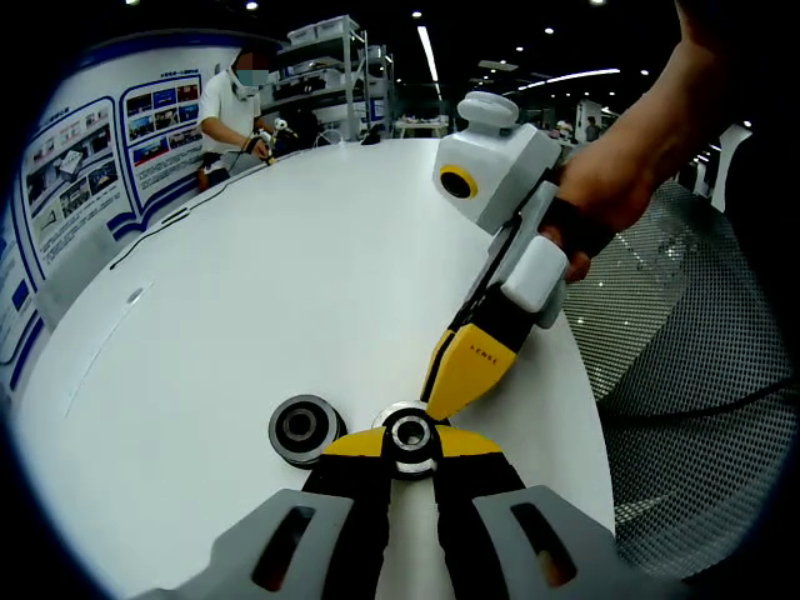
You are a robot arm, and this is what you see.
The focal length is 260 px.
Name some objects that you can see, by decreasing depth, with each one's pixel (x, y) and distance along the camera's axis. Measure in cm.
1. white storage box: [376, 88], 250.5 cm
2. white storage box: [335, 116], 204.7 cm

